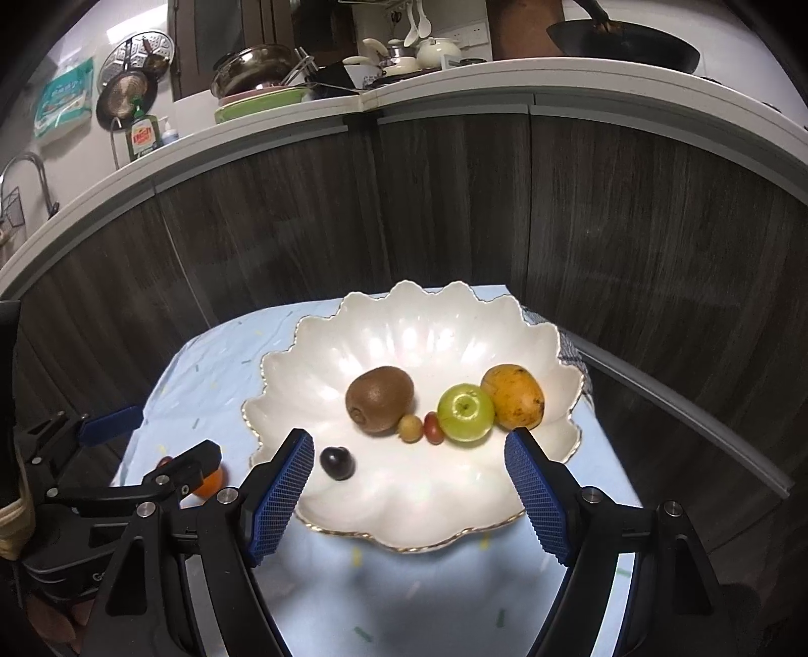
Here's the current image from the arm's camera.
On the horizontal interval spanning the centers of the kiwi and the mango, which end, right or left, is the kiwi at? left
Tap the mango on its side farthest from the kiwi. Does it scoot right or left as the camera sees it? left
